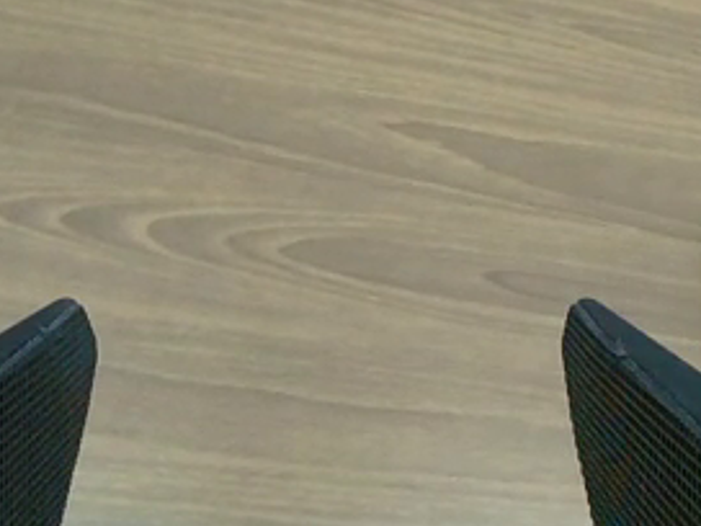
Input: What's the range from the camera to the surface at (124, 238)?
A) 42cm
B) 64cm
Output: A) 42cm
Input: is the surface at (380, 264) further away than 70cm from cam
A) Yes
B) No
Output: B) No
Input: Camera-to-surface at (259, 3) range?
A) 21cm
B) 76cm
C) 50cm
D) 33cm
Output: C) 50cm
Input: Find the distance between the surface at (630, 400) and the surface at (179, 449).
A) 141cm
B) 64cm
C) 307cm
D) 30cm
Output: D) 30cm
Input: Report the depth value at the surface at (506, 302).
A) 46cm
B) 27cm
C) 77cm
Output: A) 46cm
Input: What's the depth of the surface at (630, 400) in this frame?
A) 12cm
B) 6cm
C) 1cm
D) 3cm
Output: A) 12cm
Input: what is distance of the surface at (679, 506) to the camera
A) 10cm
B) 5cm
C) 21cm
Output: A) 10cm
